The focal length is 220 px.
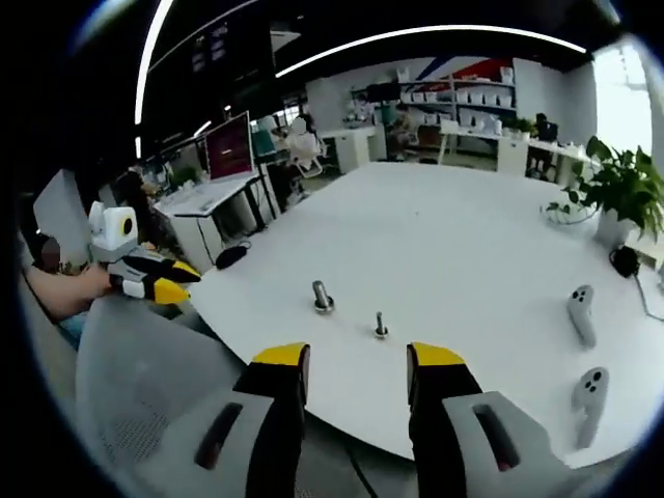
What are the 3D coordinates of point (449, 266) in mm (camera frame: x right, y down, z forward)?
(217, 36, 439)

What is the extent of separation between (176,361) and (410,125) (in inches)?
196.19

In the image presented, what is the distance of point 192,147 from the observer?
349.5 cm

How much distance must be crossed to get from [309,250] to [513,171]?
2873mm

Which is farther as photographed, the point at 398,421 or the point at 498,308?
the point at 498,308

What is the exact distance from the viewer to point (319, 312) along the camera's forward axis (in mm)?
401

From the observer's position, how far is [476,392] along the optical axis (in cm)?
5.0

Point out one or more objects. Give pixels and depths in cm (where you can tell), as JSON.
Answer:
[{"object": "potted plant", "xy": [620, 187]}, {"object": "stud", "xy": [324, 298], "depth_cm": 38.3}]

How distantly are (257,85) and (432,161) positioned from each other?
3.607 meters

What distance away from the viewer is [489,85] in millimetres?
3105

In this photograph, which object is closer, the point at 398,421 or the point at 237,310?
the point at 398,421

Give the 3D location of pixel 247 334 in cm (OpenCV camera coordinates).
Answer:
(-20.1, 16.8, 37.8)

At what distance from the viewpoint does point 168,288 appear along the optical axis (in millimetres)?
206

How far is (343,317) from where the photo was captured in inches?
15.07

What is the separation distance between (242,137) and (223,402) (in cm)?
85.7

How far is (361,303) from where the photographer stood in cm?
40.3

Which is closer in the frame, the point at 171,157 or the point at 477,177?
the point at 477,177

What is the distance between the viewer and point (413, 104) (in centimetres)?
446.9
